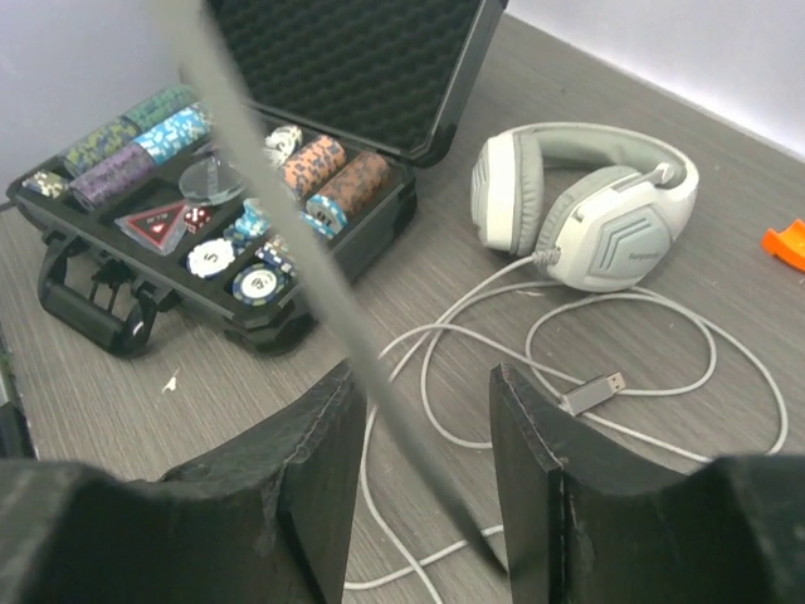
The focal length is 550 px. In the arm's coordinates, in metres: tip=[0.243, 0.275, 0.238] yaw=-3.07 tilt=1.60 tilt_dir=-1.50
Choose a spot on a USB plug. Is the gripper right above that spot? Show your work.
USB plug: at (595, 390)
Going straight down, the gripper lands at: (446, 595)
Gap right in the image: about 0.106 m
Gap up in the image: about 0.123 m
Image right, in the arm's axes = (cos(yaw), sin(yaw)) = (cos(-3.07), sin(-3.07)) = (-0.997, -0.072)
Image up, in the arm's axes = (-sin(yaw), cos(yaw)) = (0.072, -0.997)
Move = gap right * image right + gap up * image up = 0.106 * (-0.997, -0.072) + 0.123 * (0.072, -0.997) = (-0.097, -0.130) m
Target = tip + move = (0.243, 0.275) + (-0.097, -0.130) = (0.146, 0.145) m
Distance to move = sqrt((-0.097)^2 + (-0.130)^2) = 0.162 m
Lined up (within 0.02 m)? 0.162 >= 0.02, so no
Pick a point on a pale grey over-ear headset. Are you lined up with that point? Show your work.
Pale grey over-ear headset: at (589, 209)
Going straight down, the gripper lands at: (446, 595)
Gap right in the image: about 0.106 m
Gap up in the image: about 0.220 m
Image right, in the arm's axes = (cos(yaw), sin(yaw)) = (cos(-3.07), sin(-3.07)) = (-0.997, -0.072)
Image up, in the arm's axes = (-sin(yaw), cos(yaw)) = (0.072, -0.997)
Move = gap right * image right + gap up * image up = 0.106 * (-0.997, -0.072) + 0.220 * (0.072, -0.997) = (-0.090, -0.227) m
Target = tip + move = (0.243, 0.275) + (-0.090, -0.227) = (0.153, 0.048) m
Distance to move = sqrt((-0.090)^2 + (-0.227)^2) = 0.244 m
Lined up (within 0.02 m)? 0.244 >= 0.02, so no
